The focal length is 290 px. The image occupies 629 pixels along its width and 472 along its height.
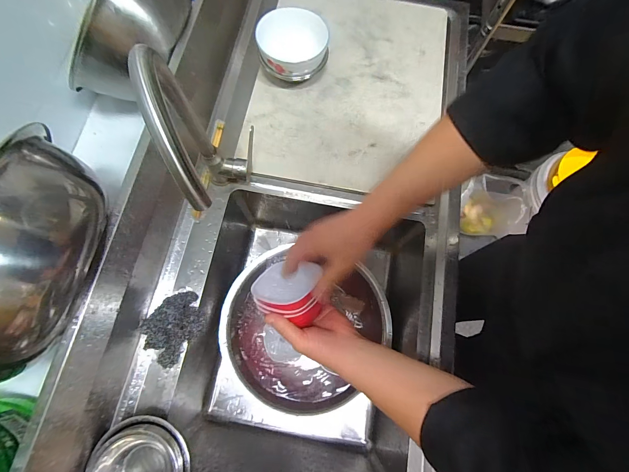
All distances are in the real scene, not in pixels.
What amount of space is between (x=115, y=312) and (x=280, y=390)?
0.39m

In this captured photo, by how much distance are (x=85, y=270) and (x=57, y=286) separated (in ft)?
0.12

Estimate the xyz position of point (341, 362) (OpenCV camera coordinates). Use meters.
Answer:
(0.037, 0.175, 0.405)

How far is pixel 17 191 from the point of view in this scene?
0.36 meters

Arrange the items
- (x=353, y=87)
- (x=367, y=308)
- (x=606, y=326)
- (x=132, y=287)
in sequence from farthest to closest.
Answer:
(x=367, y=308) > (x=353, y=87) > (x=132, y=287) > (x=606, y=326)

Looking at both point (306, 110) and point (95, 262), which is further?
point (306, 110)

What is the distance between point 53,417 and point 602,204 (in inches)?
24.92

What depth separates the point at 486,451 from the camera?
29.6 cm

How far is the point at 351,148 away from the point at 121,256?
0.47m

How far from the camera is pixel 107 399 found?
18.22 inches

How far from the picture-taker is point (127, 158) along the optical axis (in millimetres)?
685

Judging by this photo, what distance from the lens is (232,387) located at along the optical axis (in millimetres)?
735

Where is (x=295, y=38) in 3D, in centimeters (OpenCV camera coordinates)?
(-3.8, -40.8, 60.6)

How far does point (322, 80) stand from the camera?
0.68 metres

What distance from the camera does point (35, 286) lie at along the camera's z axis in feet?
1.23

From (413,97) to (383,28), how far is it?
0.21 meters

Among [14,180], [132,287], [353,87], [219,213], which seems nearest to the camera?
[14,180]

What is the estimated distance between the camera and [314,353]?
415mm

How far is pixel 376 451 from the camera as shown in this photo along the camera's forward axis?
2.213 ft

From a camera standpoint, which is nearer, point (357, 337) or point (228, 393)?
point (357, 337)

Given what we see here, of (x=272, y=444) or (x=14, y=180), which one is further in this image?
(x=272, y=444)

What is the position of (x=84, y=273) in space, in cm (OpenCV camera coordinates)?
(-33.0, 5.4, 42.1)

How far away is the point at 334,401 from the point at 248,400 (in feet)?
0.73
